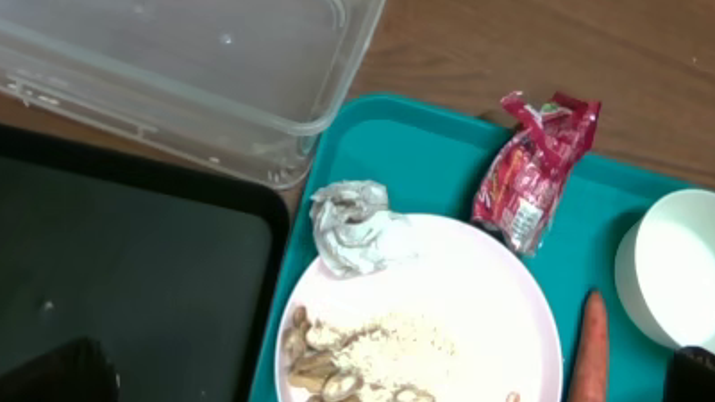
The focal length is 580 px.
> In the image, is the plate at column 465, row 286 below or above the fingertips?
The plate at column 465, row 286 appears above the fingertips in the image.
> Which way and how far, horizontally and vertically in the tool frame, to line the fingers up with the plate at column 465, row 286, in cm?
It's 5.2 centimeters to the right and 17.7 centimeters down.
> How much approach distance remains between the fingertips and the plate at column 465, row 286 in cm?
Approx. 24.9 centimeters.
